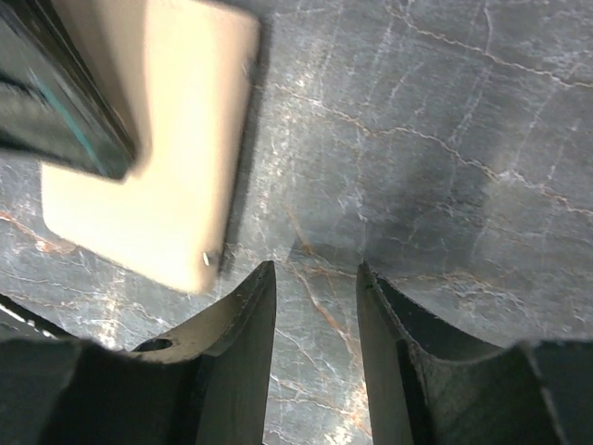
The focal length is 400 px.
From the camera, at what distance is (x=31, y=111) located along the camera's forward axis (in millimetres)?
129

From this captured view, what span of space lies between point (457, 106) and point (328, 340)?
0.339 ft

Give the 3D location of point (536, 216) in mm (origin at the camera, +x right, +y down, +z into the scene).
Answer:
(79, -2, 127)

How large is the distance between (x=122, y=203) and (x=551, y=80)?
6.14 inches

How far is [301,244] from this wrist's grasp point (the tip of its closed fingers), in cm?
1.3

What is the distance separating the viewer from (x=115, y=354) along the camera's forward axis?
0.04 meters

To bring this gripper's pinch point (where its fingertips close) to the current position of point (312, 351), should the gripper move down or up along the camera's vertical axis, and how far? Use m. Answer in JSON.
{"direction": "down", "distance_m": 0.038}

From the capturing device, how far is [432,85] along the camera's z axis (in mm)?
126

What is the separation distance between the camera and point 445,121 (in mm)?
128

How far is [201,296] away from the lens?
182 millimetres

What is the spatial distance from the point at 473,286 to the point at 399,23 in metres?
0.09

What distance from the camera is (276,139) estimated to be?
14.9cm

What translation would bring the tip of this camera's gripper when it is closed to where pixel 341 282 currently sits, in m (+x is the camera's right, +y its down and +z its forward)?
(0.010, 0.006, 0.008)

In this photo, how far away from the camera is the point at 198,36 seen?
0.14 m

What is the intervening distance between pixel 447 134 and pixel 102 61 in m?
0.12

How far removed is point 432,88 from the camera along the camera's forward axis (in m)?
0.13

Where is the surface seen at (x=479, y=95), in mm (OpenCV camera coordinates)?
(58, -40, 123)

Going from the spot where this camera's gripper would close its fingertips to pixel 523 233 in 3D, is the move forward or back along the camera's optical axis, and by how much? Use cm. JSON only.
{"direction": "back", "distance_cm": 2.0}

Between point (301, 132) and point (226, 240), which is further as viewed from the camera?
point (226, 240)

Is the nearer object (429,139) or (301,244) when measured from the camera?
(429,139)

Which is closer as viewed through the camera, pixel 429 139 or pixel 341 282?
pixel 429 139

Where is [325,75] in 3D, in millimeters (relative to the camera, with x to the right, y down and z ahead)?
(10, -50, 137)

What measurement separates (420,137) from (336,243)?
0.05 metres

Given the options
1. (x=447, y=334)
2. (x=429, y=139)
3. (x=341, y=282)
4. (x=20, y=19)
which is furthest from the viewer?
(x=341, y=282)

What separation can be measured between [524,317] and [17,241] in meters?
0.24

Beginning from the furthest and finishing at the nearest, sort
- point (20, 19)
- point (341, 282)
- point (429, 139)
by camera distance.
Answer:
point (341, 282) → point (429, 139) → point (20, 19)

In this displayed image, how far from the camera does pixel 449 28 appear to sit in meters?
0.12
